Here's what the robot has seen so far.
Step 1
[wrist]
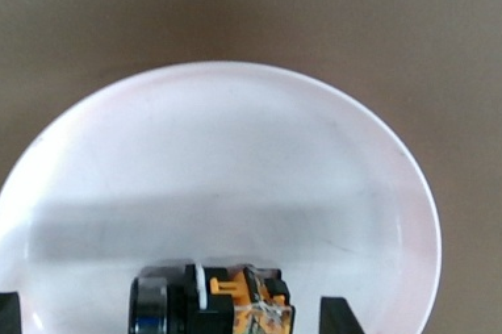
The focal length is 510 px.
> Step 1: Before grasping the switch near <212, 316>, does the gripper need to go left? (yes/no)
no
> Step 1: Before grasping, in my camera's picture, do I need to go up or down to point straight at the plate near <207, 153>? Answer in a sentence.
That's a move up.
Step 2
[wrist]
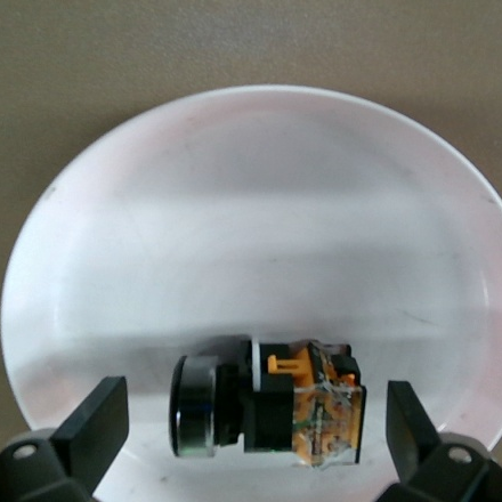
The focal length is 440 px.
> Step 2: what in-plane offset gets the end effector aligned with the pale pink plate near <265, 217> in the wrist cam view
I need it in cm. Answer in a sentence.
0.2 centimeters right and 6.5 centimeters up should do it.
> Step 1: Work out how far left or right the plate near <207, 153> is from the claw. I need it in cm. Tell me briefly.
Estimate: 1.1 centimeters right.
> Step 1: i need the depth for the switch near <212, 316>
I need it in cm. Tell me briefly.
Maybe 19.9 centimeters.
